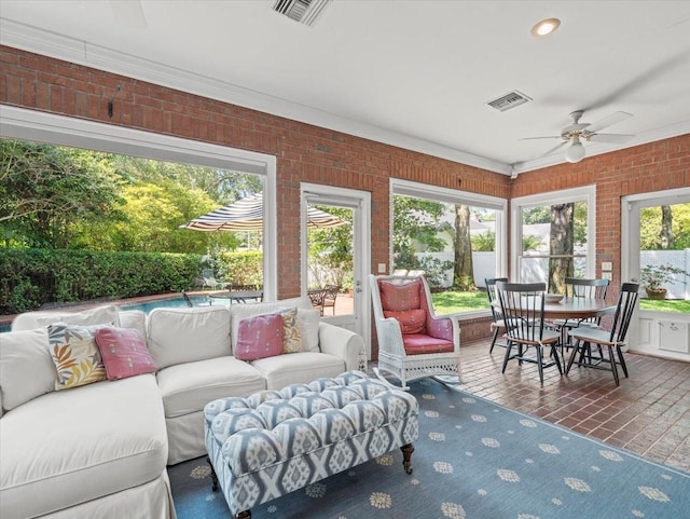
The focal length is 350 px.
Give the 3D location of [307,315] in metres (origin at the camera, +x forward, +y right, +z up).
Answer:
(3.18, -0.34, -0.51)

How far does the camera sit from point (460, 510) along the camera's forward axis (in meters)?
1.74

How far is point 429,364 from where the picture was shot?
10.8 ft

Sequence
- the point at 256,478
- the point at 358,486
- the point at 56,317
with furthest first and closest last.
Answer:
the point at 56,317
the point at 358,486
the point at 256,478

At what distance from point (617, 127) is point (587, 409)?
344 cm

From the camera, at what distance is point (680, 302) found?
174 inches

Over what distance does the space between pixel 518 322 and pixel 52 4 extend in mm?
4694

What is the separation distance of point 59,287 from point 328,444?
2523mm

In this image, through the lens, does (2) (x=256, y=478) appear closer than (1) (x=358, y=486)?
Yes

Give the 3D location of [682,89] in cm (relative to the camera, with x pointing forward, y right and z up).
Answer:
(330, 319, 161)

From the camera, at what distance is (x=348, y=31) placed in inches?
99.7

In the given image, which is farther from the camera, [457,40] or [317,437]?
[457,40]

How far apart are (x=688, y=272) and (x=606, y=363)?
1.60 metres

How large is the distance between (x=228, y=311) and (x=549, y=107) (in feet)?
12.7

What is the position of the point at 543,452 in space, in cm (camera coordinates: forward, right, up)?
(226, 128, -125)

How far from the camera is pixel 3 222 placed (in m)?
2.56

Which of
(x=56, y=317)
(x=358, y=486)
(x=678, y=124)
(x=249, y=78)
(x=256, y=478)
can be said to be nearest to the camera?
(x=256, y=478)

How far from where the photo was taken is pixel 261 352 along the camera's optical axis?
2781mm

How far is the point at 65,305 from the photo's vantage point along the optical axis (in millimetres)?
2787

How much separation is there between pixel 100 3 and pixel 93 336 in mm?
2125

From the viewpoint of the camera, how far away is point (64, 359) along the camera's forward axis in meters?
2.07

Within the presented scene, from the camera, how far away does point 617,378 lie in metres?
3.47
